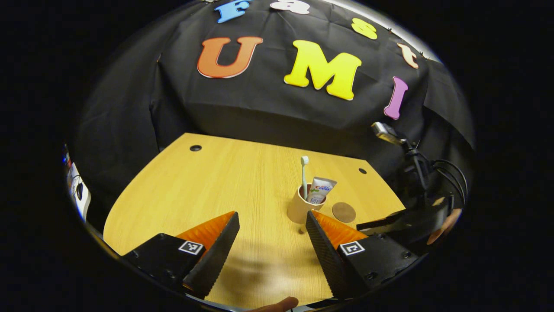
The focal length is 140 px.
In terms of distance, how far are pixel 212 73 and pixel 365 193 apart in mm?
947

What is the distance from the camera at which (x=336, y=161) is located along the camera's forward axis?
72.0 cm

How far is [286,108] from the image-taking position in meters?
0.601

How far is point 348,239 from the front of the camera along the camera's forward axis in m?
0.080

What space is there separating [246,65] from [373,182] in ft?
3.038

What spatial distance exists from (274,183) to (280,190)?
0.043m

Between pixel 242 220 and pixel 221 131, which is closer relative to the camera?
pixel 242 220

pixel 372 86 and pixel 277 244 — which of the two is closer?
pixel 277 244

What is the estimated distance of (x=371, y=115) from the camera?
2.035ft

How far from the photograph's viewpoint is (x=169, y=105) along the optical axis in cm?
52.3

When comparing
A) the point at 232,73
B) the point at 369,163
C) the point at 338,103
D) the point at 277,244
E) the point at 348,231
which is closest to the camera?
the point at 348,231

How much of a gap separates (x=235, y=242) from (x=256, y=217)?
0.327ft

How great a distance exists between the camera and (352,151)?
745 millimetres

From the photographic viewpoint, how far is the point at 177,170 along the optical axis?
41.0 centimetres

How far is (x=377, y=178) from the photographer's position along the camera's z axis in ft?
2.170

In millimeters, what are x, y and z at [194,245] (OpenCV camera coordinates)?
(-56, 67, 65)

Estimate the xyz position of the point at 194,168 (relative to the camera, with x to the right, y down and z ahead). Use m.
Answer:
(-0.301, 0.035, 0.449)

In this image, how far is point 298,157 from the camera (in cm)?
67.8

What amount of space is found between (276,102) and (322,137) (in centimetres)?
31.4

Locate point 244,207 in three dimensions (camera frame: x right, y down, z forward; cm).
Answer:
(-8.7, 15.2, 35.9)

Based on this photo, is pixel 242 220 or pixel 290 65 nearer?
pixel 242 220

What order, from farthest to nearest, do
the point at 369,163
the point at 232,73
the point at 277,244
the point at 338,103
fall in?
the point at 369,163
the point at 338,103
the point at 232,73
the point at 277,244

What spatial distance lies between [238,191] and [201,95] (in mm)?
532
